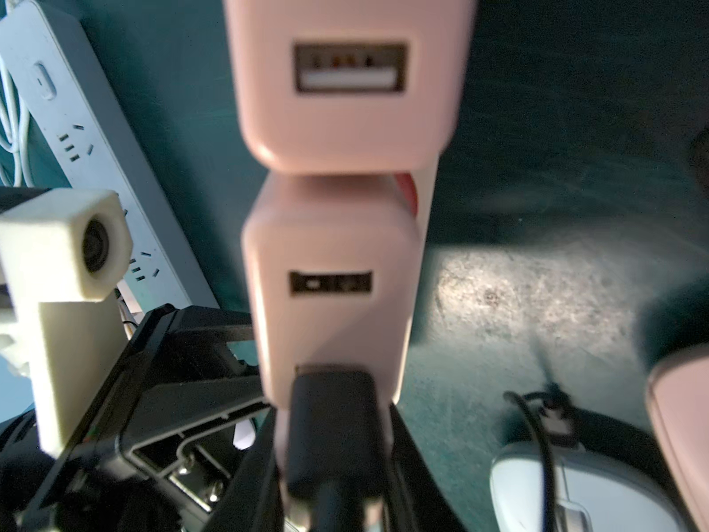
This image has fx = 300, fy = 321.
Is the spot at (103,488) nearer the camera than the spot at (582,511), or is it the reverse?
The spot at (103,488)

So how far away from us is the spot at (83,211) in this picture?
Roughly 85mm

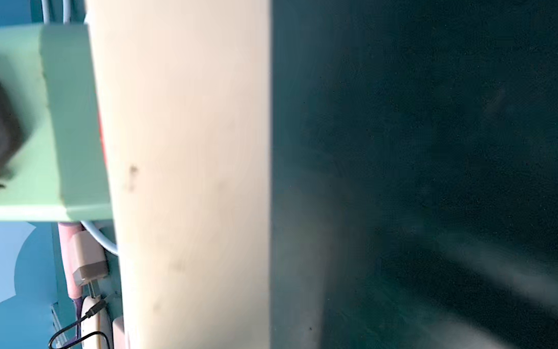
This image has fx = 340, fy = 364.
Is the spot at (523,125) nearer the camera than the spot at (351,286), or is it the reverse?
The spot at (523,125)

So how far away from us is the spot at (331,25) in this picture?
Roughly 115mm

